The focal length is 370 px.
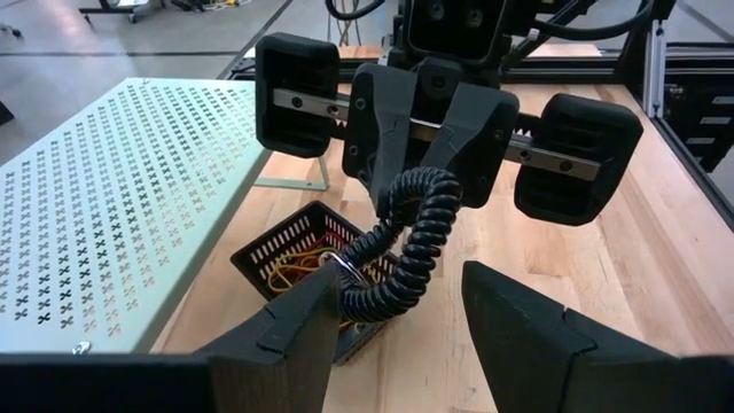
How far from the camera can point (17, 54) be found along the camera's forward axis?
343.9cm

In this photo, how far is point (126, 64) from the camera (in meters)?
3.15

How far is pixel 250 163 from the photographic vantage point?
30.6 cm

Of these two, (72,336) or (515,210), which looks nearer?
(72,336)

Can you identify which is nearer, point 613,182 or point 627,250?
point 613,182

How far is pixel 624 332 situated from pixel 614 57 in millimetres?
580

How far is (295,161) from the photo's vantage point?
55.6cm

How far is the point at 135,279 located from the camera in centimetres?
23.1

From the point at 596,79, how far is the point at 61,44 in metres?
4.68

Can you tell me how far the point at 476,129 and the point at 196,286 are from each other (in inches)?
14.44

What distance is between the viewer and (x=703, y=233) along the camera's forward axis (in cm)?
41.5

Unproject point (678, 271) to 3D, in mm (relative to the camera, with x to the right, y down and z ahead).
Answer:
(320, 64, 382)

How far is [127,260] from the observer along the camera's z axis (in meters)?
0.24

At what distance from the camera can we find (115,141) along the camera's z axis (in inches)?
13.51

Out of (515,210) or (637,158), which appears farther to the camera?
(637,158)

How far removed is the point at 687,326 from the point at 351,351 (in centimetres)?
31.1

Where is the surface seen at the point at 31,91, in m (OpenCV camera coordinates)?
(-2.678, -0.938, 2.901)
